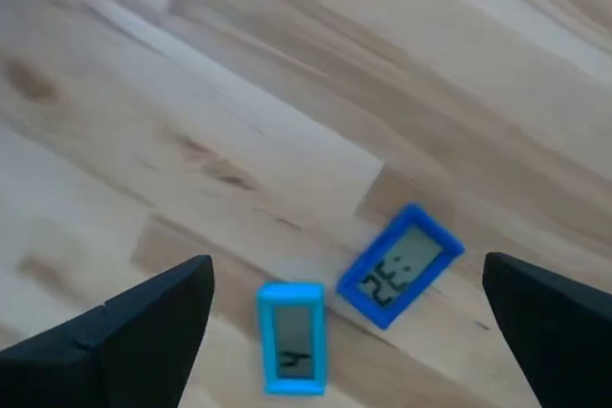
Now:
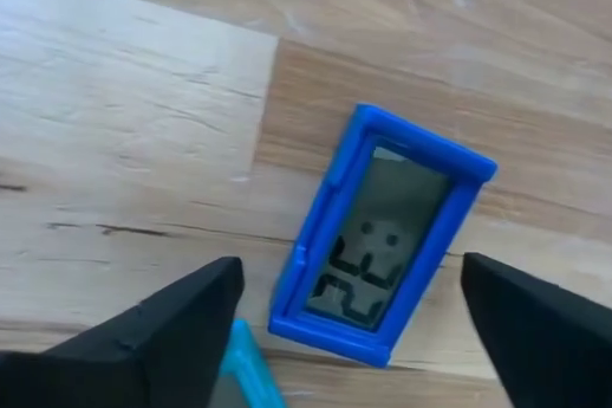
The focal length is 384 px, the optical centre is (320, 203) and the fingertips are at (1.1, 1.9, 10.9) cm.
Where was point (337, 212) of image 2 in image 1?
[385, 247]
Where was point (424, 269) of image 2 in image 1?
[417, 289]
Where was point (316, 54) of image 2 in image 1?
[398, 176]
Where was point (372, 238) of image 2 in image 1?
[398, 264]
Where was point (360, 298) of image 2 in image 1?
[383, 292]
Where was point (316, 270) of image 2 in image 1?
[366, 271]
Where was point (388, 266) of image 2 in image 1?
[401, 281]
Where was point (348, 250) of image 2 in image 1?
[385, 266]
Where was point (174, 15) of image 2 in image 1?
[344, 141]
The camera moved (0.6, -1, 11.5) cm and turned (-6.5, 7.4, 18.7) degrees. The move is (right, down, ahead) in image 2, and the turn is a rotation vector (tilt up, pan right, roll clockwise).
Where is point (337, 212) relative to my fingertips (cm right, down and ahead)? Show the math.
Same point in image 1: (385, 247)
Lens distortion: small
Corrected for the turn = (385, 247) rotated by (6.5, -7.4, -18.7) degrees = (339, 189)
Parallax in y = 189 - 212 = -23 px
Pixels from centre = 189 - 203 = -14 px
Depth = (focal length * move down - pixels from centre * move ahead) / parallax = (384 * (-1) - (-14) * 11.5) / (-23) = (-384 - (-161)) / (-23) = -223 / (-23) = 9.7 cm
Right of the camera = (x - centre x) * depth / focal length = (337 - 320) * 9.7 / 384 = 0.4 cm
Down from the camera = (y - centre y) * depth / focal length = (212 - 203) * 9.7 / 384 = 0.2 cm
From the fingertips = (right, down, depth) - fingertips = (0.4, 0.2, 9.7) - (1.1, 1.9, 10.9) = (-0.7, -1.7, -1.2) cm
If I closed now, would that point be between the fingertips? no
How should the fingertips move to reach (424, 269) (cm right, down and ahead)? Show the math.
Same point in image 1: (417, 289)
Lens distortion: small
Corrected for the turn = (417, 289) rotated by (6.5, -7.4, -18.7) degrees = (380, 217)
Parallax in y = 217 - 269 = -52 px
Pixels from centre = 217 - 203 = 14 px
Depth = (focal length * move down - pixels from centre * move ahead) / parallax = (384 * (-1) - 14 * 11.5) / (-52) = (-384 - 161) / (-52) = -545 / (-52) = 10.5 cm
Right of the camera = (x - centre x) * depth / focal length = (424 - 320) * 10.5 / 384 = 2.8 cm
Down from the camera = (y - centre y) * depth / focal length = (269 - 203) * 10.5 / 384 = 1.8 cm
From the fingertips = (right, down, depth) - fingertips = (2.8, 1.8, 10.5) - (1.1, 1.9, 10.9) = (1.7, -0.1, -0.4) cm
If I closed now, would that point be between the fingertips? yes
